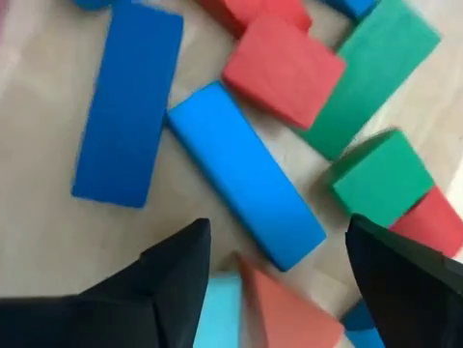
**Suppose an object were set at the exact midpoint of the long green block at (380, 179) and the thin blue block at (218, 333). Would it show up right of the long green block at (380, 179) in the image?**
No.

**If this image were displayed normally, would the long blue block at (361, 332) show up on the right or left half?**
Right.

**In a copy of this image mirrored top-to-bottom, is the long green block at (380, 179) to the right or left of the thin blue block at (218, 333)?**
Right.

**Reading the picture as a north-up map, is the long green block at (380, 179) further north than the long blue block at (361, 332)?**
Yes.

